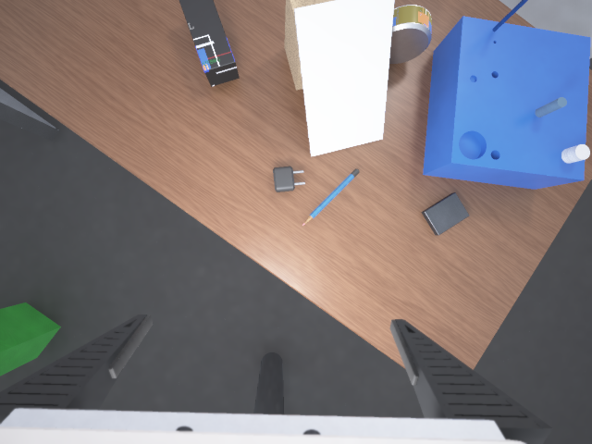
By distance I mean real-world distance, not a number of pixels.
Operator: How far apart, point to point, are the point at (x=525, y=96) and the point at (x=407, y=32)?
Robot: 0.196 metres
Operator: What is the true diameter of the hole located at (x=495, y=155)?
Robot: 0.014 metres
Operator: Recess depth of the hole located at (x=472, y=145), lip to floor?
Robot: 0.010 metres
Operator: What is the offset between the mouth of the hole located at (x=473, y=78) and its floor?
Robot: 0.004 metres
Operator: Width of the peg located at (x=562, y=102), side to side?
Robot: 0.014 metres
